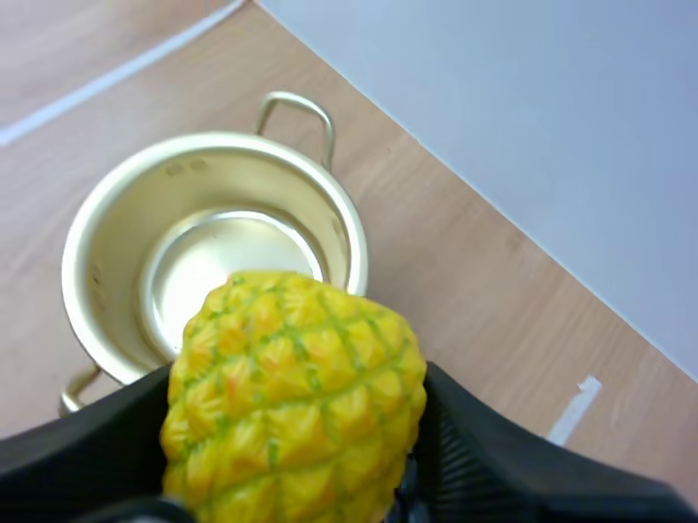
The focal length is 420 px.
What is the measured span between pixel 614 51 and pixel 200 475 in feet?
0.934

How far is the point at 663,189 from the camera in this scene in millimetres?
256

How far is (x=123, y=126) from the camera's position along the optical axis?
34.0 centimetres

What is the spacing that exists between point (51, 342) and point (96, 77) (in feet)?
0.736

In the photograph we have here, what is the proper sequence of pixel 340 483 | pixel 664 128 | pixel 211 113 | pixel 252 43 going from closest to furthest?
pixel 340 483
pixel 664 128
pixel 211 113
pixel 252 43

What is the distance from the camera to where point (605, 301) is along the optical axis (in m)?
0.338

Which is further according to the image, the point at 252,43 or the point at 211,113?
the point at 252,43

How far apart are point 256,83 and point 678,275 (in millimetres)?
360

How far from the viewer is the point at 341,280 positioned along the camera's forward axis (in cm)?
25.3

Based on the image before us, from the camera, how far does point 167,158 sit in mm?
259

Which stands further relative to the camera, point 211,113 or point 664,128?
point 211,113

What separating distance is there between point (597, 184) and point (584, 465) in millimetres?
268

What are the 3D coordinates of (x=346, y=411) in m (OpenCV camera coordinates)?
(-0.001, 0.029, 0.084)

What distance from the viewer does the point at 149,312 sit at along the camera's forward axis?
11.25 inches

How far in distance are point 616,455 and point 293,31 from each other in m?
0.443

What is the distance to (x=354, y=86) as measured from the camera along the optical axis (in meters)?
0.385

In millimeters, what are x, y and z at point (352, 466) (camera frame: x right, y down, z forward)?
(0, 40, 84)

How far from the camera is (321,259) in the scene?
0.304 metres

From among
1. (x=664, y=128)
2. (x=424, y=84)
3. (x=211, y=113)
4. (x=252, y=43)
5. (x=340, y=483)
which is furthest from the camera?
(x=252, y=43)

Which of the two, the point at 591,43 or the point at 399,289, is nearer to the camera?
the point at 591,43

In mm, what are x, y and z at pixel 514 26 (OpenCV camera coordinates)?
(102, -150, 263)

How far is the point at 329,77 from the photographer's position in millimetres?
385

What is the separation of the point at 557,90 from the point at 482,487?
0.886 feet
